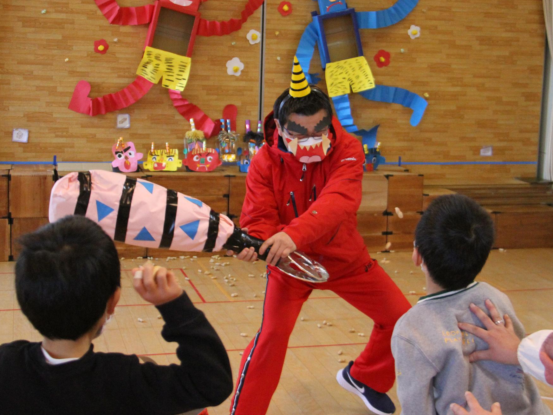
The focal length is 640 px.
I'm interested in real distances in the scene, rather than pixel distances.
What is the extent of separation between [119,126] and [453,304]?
4702mm

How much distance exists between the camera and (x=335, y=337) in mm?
3850

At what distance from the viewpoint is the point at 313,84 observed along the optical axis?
20.8ft

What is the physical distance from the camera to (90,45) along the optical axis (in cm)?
575

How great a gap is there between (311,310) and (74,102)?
3.00 m

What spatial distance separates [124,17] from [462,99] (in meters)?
3.53

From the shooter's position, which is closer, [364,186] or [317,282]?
[317,282]

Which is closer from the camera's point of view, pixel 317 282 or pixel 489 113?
pixel 317 282

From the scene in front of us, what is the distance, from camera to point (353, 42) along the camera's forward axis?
626 cm

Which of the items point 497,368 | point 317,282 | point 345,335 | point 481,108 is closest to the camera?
point 497,368

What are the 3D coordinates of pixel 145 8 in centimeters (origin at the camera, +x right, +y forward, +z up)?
(-118, 572, 180)

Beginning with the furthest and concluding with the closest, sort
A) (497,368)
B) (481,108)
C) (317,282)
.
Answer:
(481,108), (317,282), (497,368)

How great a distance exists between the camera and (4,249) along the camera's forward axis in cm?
523

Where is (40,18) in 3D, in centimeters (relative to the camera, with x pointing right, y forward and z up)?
(-210, 562, 168)

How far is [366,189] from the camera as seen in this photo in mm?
5877

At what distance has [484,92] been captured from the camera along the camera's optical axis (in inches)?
267

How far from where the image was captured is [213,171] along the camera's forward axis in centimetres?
586

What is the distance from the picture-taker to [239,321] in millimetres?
4061

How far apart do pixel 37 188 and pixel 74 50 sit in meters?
1.37

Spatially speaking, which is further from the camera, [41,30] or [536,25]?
[536,25]

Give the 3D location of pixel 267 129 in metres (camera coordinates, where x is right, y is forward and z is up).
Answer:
(-0.04, 2.77, 0.34)

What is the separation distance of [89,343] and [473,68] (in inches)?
243

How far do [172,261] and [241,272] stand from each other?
2.13ft
